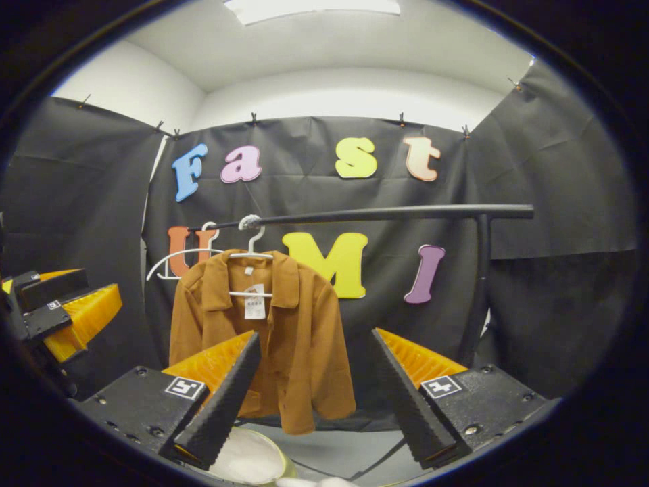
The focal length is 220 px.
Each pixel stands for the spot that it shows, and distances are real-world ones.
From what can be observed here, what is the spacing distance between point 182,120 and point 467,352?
2615 millimetres

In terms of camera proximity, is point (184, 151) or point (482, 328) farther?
point (184, 151)

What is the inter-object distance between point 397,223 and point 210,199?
88.0 centimetres

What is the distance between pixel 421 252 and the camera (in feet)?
2.862

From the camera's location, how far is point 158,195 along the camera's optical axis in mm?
937

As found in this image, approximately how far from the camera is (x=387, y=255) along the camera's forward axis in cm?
89.3

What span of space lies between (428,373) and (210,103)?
222.6 cm

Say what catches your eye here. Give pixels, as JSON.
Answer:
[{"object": "black rail", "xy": [379, 215]}, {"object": "hamper", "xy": [247, 460]}]

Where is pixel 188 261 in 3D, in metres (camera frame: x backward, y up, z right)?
(-0.895, -0.095, -0.654)

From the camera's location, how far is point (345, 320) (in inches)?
34.22

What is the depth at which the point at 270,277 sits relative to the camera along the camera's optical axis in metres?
0.478

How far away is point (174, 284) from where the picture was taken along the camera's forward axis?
2.908 ft

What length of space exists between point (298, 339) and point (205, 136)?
1258mm

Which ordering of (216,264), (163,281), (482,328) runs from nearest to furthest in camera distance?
(216,264) → (482,328) → (163,281)

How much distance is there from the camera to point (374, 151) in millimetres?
955

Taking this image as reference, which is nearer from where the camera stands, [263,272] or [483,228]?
[263,272]

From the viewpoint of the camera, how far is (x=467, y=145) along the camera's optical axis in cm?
88.6

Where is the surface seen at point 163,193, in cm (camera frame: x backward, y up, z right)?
(-94.1, 32.5, -89.0)
